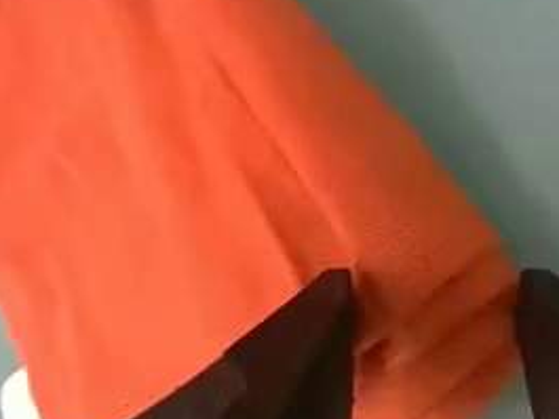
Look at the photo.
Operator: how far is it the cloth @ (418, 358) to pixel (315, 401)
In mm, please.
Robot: about 41 mm
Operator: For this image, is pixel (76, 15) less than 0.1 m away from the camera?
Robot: nope
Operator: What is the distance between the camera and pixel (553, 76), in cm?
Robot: about 10.9 cm
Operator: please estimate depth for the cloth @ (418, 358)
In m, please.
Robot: about 0.111 m
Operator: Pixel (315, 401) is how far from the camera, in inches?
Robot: about 3.0 in
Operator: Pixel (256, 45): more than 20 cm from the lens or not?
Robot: nope
